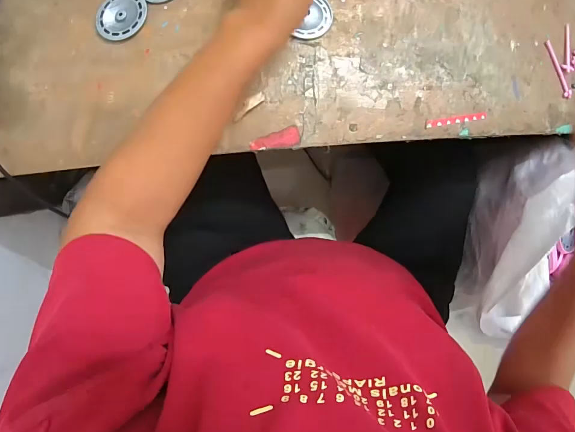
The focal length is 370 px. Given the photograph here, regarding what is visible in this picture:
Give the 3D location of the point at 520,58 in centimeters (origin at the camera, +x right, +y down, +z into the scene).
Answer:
(30.4, -19.4, 37.7)

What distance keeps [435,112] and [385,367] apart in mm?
267

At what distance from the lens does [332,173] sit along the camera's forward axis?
1088 mm

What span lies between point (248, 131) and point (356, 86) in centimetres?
12.0

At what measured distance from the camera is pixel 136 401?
16.2 cm

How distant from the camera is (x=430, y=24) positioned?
0.36 metres

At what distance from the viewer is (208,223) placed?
0.50 m

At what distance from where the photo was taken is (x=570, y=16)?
388mm

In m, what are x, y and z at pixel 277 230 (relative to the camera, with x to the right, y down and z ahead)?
(-0.015, 0.021, 0.538)

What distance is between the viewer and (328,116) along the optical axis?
0.36 m

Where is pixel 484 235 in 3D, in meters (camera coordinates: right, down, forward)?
(0.291, 0.034, 0.496)

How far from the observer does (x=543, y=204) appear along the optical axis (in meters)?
0.32

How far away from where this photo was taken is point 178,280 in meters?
0.47

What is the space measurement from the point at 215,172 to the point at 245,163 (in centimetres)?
4.5

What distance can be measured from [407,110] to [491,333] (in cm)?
26.9

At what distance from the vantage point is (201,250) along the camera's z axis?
492 millimetres

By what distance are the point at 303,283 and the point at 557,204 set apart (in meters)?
0.28
